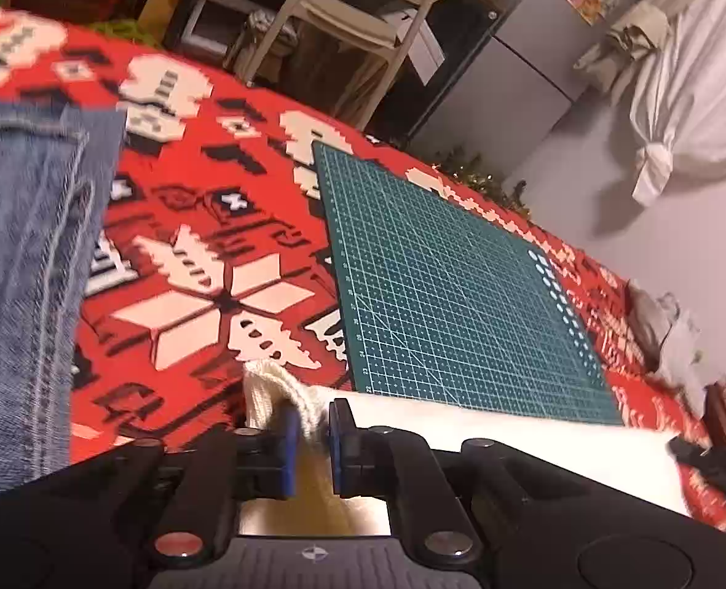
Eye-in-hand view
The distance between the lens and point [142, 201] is 0.21 metres.
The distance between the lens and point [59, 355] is 0.12 metres.
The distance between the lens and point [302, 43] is 1.43 metres.
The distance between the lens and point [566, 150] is 1.73 metres.
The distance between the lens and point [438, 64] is 1.51 metres.
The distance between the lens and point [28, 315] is 0.11 metres.
